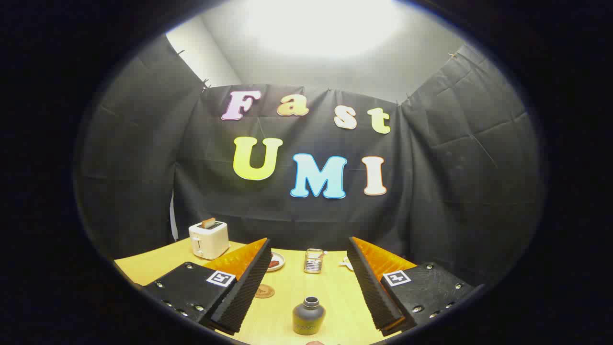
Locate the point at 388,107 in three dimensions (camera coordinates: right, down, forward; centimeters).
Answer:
(64.9, -68.8, 106.5)

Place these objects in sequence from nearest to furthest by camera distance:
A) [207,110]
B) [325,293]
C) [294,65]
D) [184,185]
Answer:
[325,293] < [184,185] < [207,110] < [294,65]

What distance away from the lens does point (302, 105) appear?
1060 millimetres

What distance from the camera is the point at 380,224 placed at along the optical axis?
882mm

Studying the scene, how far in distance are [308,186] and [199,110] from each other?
1.292 meters

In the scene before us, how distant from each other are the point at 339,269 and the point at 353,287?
15.7 cm

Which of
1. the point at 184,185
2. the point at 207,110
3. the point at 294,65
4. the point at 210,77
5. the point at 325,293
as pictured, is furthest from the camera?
the point at 294,65

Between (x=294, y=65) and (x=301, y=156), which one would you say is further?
(x=294, y=65)

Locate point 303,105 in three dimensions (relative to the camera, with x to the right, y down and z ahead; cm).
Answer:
(-4.9, -63.0, 105.8)

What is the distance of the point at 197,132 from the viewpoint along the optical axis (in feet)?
3.273

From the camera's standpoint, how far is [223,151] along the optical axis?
3.184 ft

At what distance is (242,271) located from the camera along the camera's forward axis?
0.266 feet

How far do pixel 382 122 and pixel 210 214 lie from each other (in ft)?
4.764

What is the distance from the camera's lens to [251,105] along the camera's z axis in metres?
1.055

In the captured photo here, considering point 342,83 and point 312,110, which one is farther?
point 342,83

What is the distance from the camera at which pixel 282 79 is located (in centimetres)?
182.0

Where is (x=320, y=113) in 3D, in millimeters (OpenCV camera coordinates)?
(73, -533, 1030)

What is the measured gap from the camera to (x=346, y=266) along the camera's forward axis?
58.7cm

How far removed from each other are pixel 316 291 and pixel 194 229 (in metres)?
0.557

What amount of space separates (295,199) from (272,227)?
0.235 metres

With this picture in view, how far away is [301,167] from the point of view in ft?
3.094

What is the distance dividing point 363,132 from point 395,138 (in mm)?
257

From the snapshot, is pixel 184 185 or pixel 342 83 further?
pixel 342 83
